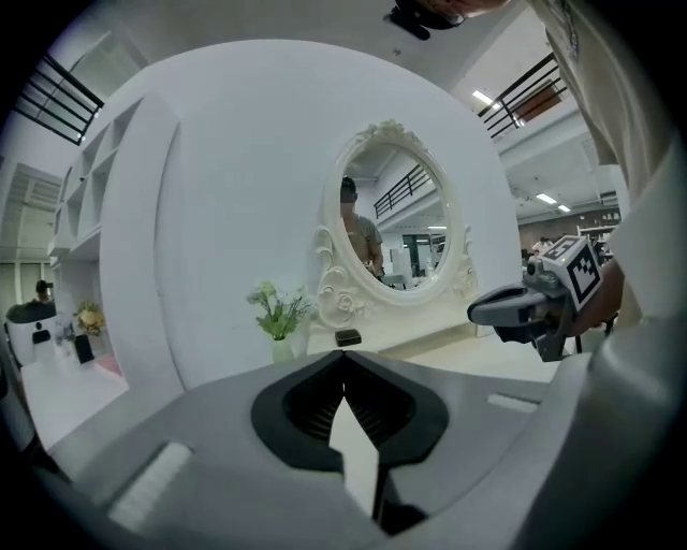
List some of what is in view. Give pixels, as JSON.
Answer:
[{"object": "oval mirror", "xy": [393, 225]}]

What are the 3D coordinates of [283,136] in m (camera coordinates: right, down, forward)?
(-0.228, -0.529, 0.492)

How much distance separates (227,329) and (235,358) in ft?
0.38

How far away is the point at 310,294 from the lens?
0.50 metres

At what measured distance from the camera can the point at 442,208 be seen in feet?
2.02

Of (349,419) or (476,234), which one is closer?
(349,419)

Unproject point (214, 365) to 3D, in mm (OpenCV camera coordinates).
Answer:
(-499, 355, 479)

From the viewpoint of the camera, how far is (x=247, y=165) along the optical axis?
0.48 m

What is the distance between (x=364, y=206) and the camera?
54.2cm

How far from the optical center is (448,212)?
0.60m

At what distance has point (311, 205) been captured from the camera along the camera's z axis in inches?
20.10

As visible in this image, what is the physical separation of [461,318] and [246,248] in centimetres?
76.1

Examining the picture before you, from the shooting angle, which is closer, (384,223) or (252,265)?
(252,265)

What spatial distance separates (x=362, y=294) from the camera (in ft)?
1.67

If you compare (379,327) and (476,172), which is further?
(476,172)

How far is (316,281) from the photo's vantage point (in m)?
0.52

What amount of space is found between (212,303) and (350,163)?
2.277ft

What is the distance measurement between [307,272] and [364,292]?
19.3 cm
